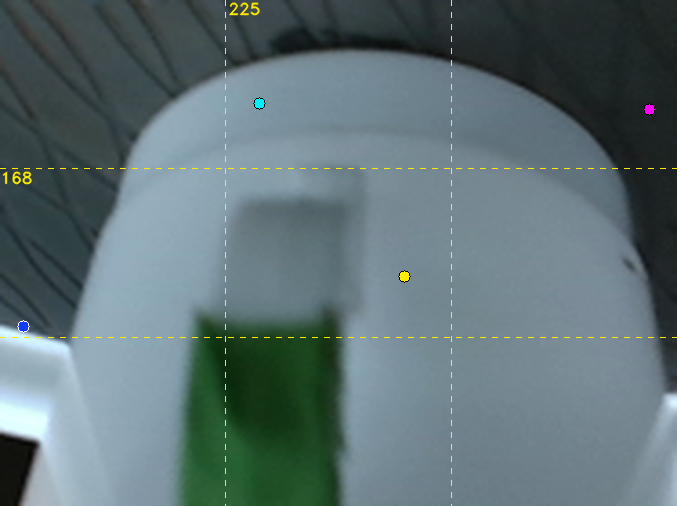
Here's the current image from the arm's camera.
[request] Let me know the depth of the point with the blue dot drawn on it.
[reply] 17.3 cm
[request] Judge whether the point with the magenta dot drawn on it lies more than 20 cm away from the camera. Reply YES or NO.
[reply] NO
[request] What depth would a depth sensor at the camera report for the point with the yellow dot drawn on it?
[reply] 10.4 cm
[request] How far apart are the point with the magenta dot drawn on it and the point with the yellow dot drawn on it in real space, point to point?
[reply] 3.8 cm
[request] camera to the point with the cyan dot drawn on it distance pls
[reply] 11.8 cm
